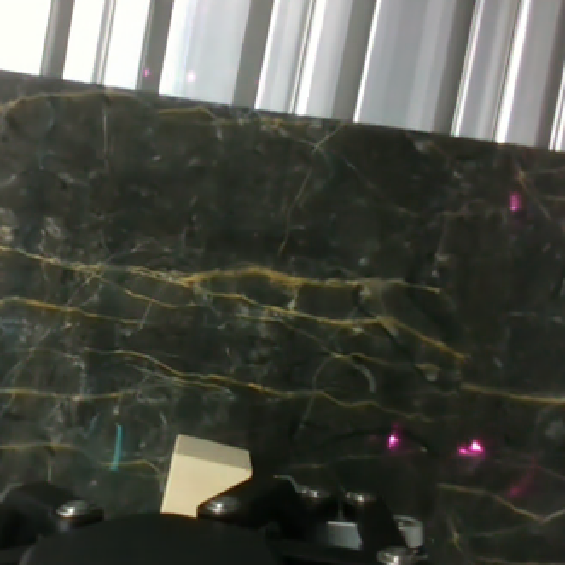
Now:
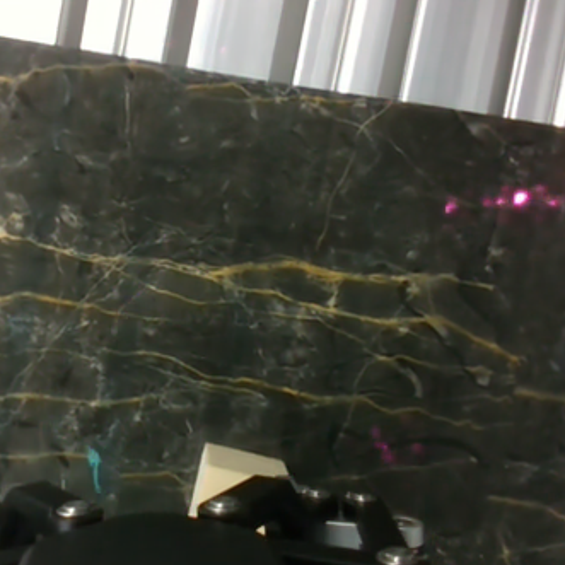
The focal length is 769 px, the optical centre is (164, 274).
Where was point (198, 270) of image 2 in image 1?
[171, 276]
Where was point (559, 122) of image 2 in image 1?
[499, 138]
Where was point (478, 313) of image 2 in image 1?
[427, 314]
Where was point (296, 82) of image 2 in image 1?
[257, 106]
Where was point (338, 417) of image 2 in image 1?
[299, 410]
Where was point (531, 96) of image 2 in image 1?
[474, 115]
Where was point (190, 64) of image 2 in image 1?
[161, 90]
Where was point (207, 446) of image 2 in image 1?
[179, 437]
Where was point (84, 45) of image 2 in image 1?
[66, 75]
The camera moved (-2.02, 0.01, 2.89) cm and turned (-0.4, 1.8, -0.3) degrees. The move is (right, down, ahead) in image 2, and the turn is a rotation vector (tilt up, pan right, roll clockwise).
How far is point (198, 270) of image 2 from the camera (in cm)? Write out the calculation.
Match in image 1: (171, 276)
Lens distortion: small
With the camera's turn undone = (171, 276) rotated by (0.4, -1.8, 0.3) degrees = (147, 271)
Shift in x = 147 − 198 = -51 px
Pixels from centre = 147 − 164 = -17 px
Depth = (focal length × move right − pixels from centre × move ahead) / shift = (769 × (-2.02) − (-17) × 2.89) / (-51) = (-1553.38 − (-49.13)) / (-51) = -1504.25 / (-51) = 29.5 cm
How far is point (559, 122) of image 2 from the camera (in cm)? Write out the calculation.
Match in image 1: (499, 138)
Lens distortion: small
With the camera's turn undone = (499, 138) rotated by (0.4, -1.8, 0.3) degrees = (472, 136)
Shift in x = 472 − 559 = -87 px
Pixels from centre = 472 − 164 = 308 px
Depth = (focal length × move right − pixels from centre × move ahead) / shift = (769 × (-2.02) − 308 × 2.89) / (-87) = (-1553.38 − 890.12) / (-87) = -2443.5 / (-87) = 28.1 cm
